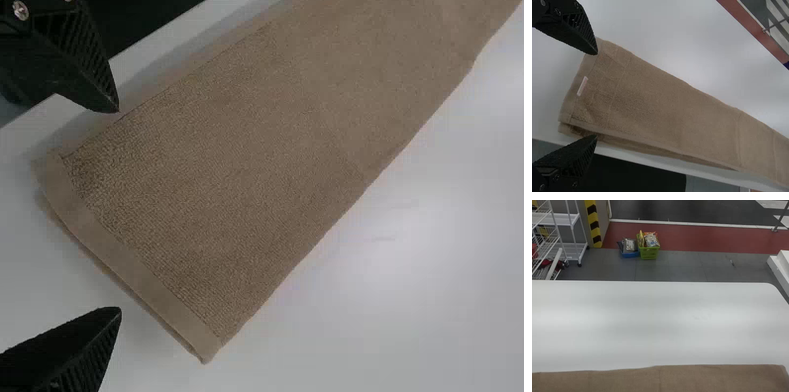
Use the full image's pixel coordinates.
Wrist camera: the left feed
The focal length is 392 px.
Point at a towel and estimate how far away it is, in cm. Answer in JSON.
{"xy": [270, 150], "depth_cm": 30.5}
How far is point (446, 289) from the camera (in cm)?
41.4
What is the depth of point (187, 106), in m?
0.273
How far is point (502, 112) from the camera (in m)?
0.477
